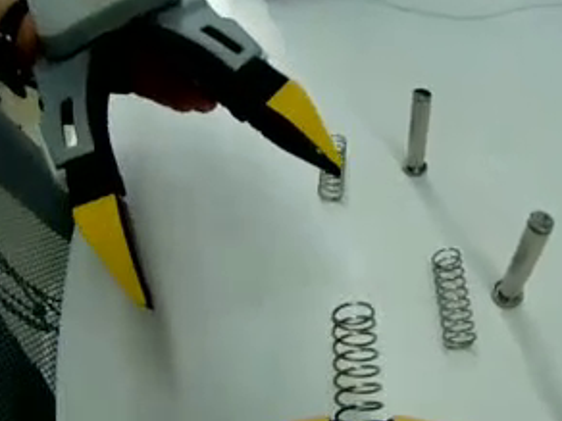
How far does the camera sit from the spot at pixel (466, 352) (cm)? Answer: Close to 16.5 centimetres.
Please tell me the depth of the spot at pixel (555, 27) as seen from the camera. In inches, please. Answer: I'd estimate 17.6 inches.
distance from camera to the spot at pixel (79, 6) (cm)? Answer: That's 15.0 centimetres.
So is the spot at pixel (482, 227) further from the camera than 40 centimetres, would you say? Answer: no
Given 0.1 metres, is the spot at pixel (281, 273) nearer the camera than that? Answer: no
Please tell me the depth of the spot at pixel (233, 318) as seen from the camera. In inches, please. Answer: Depth: 7.9 inches.
